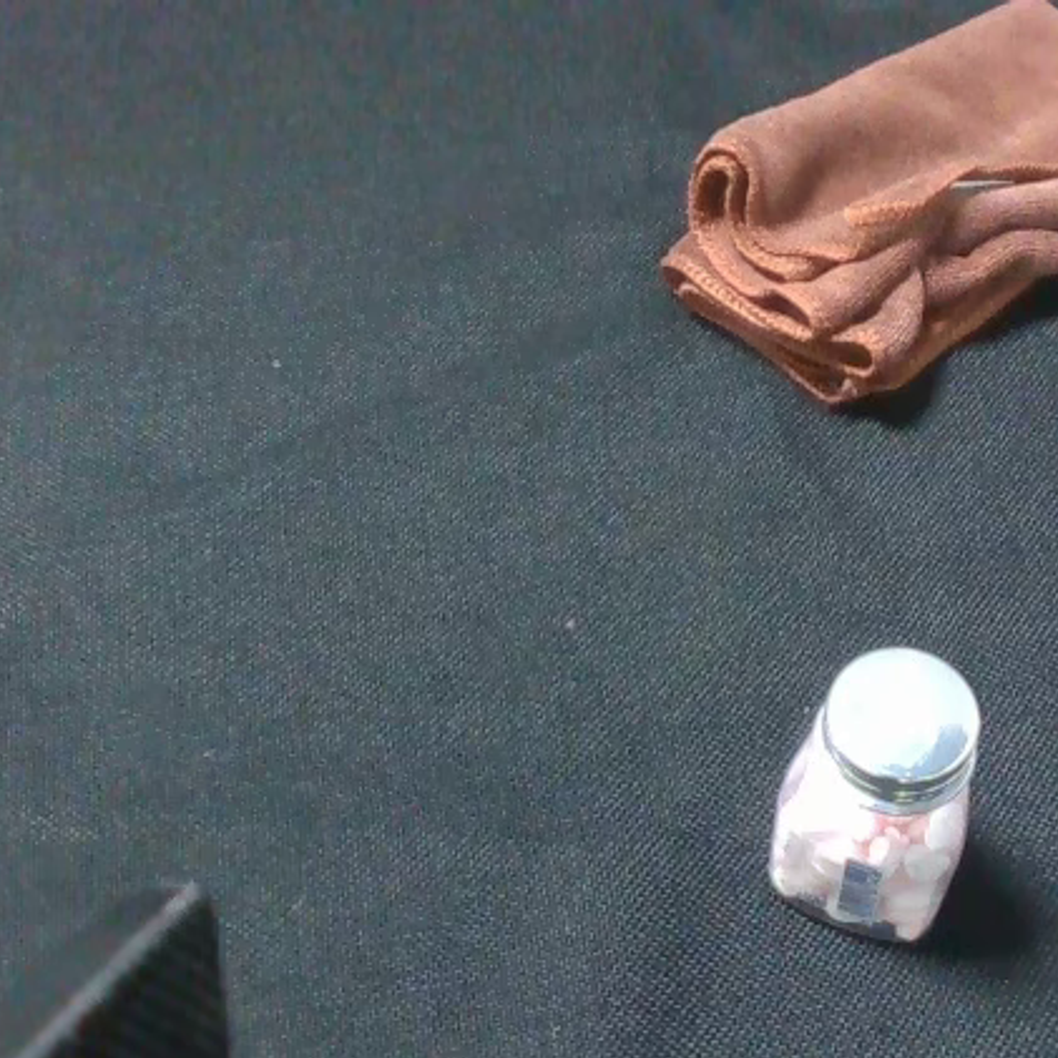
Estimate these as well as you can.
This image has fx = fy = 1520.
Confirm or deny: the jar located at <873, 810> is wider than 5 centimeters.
no
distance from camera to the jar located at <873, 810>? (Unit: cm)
It's about 30.9 centimeters away.
